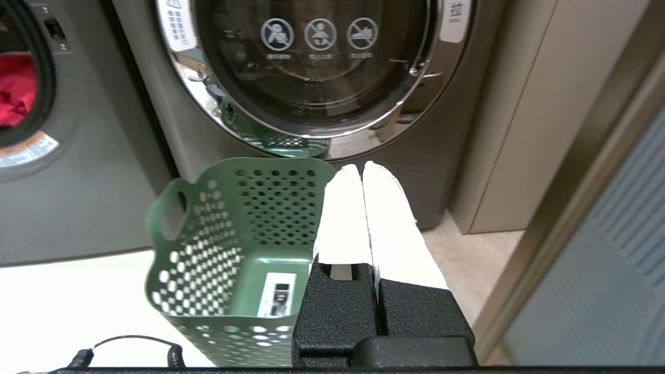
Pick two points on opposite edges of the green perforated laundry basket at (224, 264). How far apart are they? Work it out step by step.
Physical size: about 38.0 cm
Opposite edges: (204, 353), (249, 158)
Size in pixels = sqrt((249 - 204)^2 + (353 - 158)^2) = 200 px
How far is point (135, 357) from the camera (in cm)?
70.1
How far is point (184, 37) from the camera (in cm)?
55.5
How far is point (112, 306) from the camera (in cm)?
79.3
